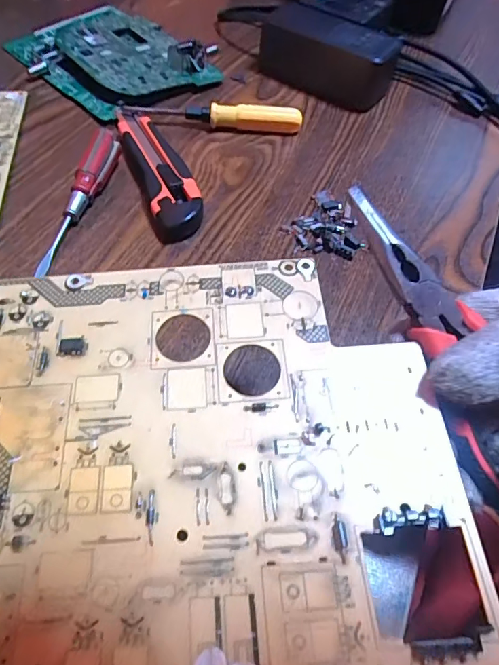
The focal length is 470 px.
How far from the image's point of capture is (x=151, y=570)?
0.16 metres

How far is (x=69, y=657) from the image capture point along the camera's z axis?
0.14 metres

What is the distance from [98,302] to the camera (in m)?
0.21

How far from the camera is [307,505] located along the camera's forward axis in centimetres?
17.1

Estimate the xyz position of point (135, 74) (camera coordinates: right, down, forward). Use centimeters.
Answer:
(-10.9, -24.6, 44.0)

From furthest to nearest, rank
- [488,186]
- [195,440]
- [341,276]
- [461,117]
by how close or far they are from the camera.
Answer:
1. [461,117]
2. [488,186]
3. [341,276]
4. [195,440]

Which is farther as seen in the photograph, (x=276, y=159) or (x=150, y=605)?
(x=276, y=159)

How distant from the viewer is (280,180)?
39.1cm

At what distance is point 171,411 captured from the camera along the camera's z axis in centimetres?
18.8

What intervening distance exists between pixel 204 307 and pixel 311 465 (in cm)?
8.4

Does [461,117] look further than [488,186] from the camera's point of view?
Yes

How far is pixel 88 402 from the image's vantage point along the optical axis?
0.19 meters

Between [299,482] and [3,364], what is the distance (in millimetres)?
133

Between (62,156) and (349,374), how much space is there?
1.048 ft

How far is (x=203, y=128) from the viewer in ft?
1.38

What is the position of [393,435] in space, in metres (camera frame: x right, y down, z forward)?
(0.056, 0.040, 0.184)

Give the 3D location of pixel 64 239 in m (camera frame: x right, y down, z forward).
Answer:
(-0.135, -0.068, 0.335)

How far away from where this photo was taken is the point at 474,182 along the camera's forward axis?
16.12 inches

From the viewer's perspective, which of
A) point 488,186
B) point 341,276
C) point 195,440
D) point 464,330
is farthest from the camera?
point 488,186

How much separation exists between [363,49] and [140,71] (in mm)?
209

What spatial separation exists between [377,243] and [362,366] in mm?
55

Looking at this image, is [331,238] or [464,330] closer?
[464,330]
